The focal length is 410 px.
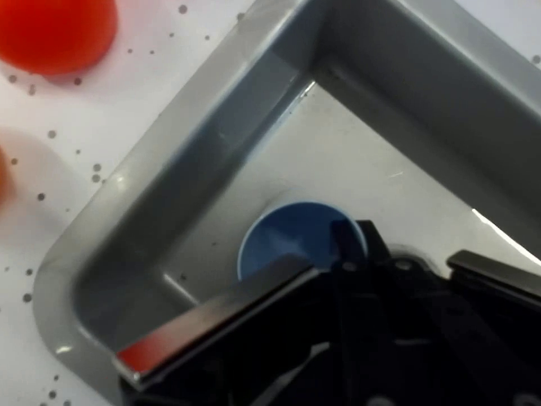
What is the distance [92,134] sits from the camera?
0.497 ft

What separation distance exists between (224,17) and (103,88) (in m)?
0.051

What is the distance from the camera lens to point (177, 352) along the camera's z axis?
9.0 centimetres

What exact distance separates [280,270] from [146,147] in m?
0.066

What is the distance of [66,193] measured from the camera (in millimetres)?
151

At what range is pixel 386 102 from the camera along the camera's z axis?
0.203m

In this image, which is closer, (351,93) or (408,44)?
(408,44)

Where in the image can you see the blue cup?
(288, 230)

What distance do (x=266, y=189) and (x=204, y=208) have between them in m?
0.032

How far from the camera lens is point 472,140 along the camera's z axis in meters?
0.183

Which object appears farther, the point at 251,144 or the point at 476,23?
the point at 251,144

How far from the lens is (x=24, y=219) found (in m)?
0.151

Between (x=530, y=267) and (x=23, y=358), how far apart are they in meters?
0.225

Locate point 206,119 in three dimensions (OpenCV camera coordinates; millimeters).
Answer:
(-23, -30, 148)

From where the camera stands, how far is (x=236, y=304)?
106mm

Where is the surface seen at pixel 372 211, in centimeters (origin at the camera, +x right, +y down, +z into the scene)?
(5.2, 0.4, 20.7)

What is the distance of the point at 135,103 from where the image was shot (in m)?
0.151
